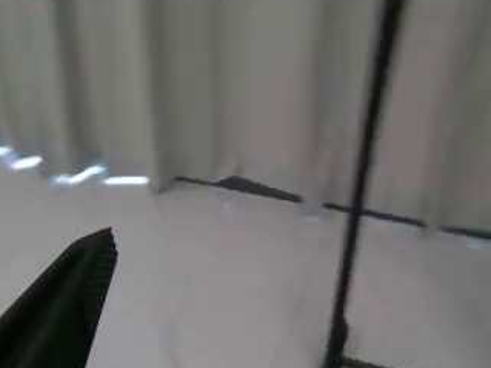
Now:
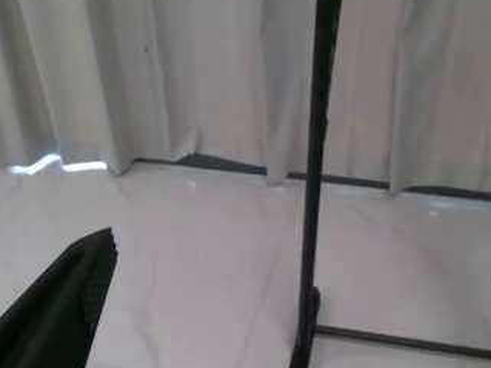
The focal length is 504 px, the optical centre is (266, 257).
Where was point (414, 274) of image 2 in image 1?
[445, 315]
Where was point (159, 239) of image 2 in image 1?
[193, 257]
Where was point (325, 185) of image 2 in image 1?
[362, 216]
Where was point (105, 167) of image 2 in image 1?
[146, 182]
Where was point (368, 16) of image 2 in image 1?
[417, 56]
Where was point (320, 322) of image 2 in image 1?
[347, 355]
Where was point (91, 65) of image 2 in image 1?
[143, 84]
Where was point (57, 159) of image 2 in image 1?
[101, 171]
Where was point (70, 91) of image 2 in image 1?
[120, 107]
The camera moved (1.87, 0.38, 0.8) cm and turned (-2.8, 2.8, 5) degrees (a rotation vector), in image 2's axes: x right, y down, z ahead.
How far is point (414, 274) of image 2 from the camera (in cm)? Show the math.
Same point in image 1: (445, 315)
Lens distortion: small
Corrected for the turn = (445, 315) rotated by (2.8, -2.8, -5) degrees = (420, 275)
Disparity in x = 420 - 414 = 6 px, too small to triangulate
Depth: about 127.2 cm
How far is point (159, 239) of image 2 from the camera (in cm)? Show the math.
Same point in image 1: (193, 257)
Lens distortion: small
Corrected for the turn = (193, 257) rotated by (2.8, -2.8, -5) degrees = (167, 240)
Disparity in x = 167 - 159 = 8 px, too small to triangulate
Depth: about 136.0 cm
